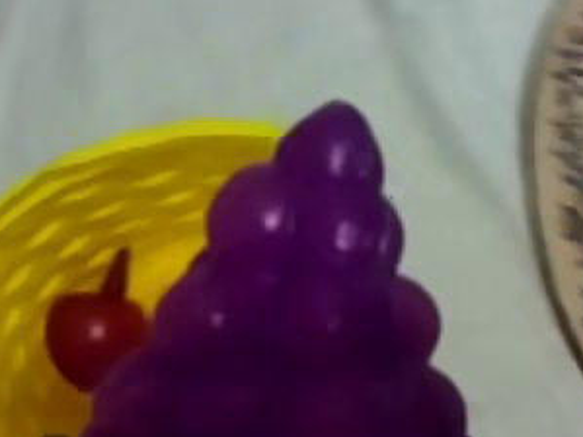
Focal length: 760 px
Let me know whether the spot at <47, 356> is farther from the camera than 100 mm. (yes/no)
Yes
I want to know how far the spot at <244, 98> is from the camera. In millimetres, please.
373 mm
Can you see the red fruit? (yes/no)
Yes
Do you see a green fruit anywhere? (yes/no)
No
